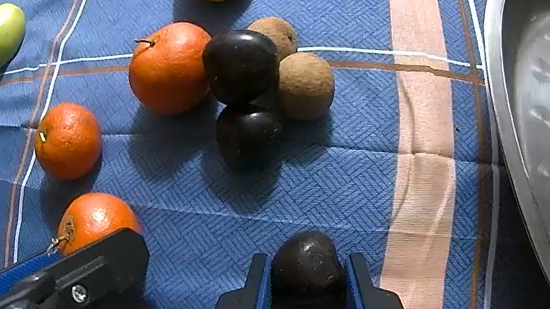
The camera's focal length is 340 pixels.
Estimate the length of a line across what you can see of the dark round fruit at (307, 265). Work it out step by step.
True size ≈ 2.5 cm
Edge pixels: (307, 231), (307, 302)
Size in pixels = 302 − 231 = 71 px
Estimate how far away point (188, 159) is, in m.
0.139
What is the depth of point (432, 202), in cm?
12.7
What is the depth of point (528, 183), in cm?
9.4
